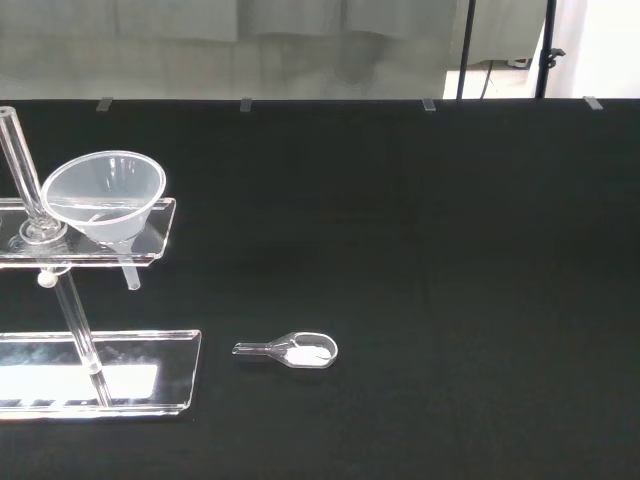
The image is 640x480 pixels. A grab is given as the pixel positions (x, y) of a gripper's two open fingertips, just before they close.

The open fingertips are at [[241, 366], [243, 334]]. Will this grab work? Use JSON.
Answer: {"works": false, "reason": "off_balance"}

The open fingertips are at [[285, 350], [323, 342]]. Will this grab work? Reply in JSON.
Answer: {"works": false, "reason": "too_narrow"}

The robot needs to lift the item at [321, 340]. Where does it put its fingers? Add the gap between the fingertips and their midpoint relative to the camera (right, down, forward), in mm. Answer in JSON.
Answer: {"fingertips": [[273, 371], [283, 327]], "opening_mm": 58, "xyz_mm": [-45, 110, 626]}

